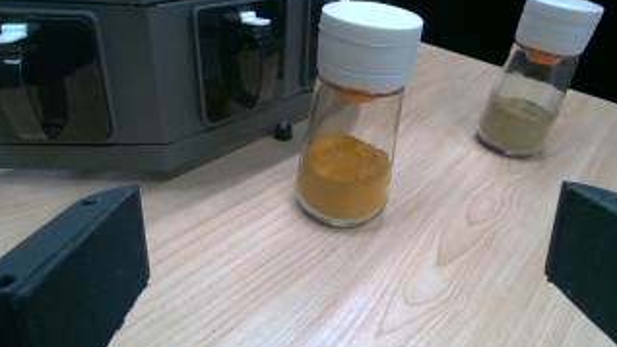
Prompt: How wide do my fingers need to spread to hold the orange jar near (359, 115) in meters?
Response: 0.058

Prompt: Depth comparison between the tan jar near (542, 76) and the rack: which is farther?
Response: tan jar

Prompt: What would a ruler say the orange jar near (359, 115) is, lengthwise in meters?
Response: 0.147

